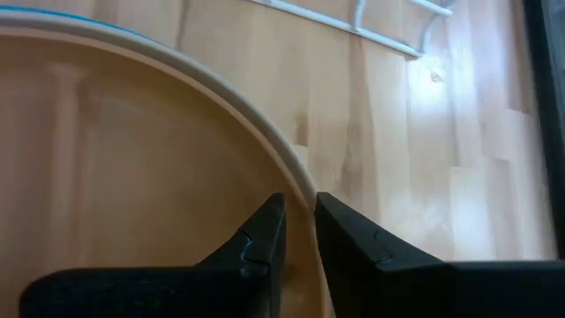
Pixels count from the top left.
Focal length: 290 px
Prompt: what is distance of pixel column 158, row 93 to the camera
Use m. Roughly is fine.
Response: 0.12 metres

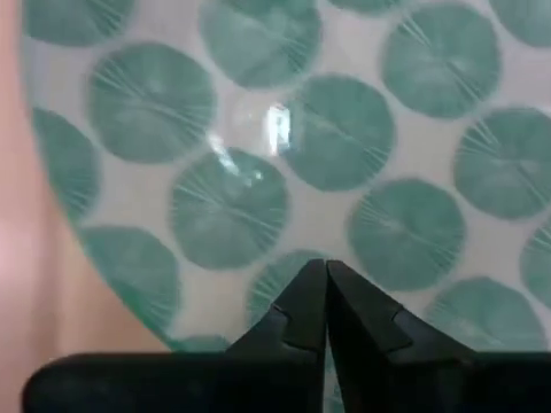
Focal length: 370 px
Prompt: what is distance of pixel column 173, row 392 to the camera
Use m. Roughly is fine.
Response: 0.04 metres

